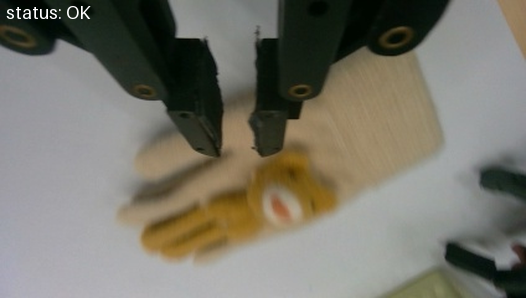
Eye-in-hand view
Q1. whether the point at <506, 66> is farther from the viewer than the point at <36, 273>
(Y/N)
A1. N

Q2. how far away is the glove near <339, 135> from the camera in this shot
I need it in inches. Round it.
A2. 7 in

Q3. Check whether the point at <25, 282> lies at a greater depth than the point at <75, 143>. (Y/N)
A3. Y

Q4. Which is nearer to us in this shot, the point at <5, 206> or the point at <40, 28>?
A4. the point at <40, 28>

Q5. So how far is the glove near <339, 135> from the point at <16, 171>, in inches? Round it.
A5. 8 in

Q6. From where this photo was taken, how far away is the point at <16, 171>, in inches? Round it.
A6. 7 in

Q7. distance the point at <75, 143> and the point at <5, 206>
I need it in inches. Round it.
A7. 3 in

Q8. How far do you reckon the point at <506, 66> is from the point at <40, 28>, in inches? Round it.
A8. 9 in

